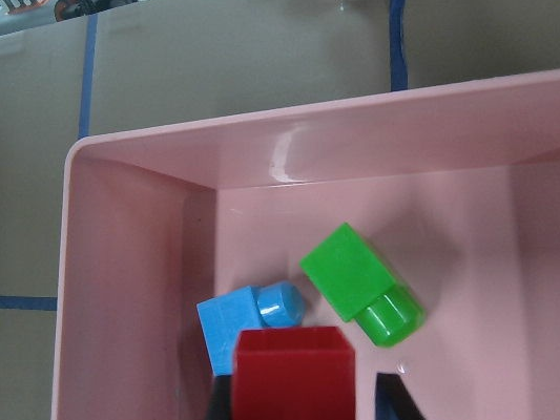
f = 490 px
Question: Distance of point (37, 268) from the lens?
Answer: 388 millimetres

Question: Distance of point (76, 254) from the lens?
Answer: 255 millimetres

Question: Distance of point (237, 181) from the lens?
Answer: 314 millimetres

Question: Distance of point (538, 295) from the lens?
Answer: 259 millimetres

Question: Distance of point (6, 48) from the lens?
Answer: 437 millimetres

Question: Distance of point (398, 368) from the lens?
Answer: 278 millimetres

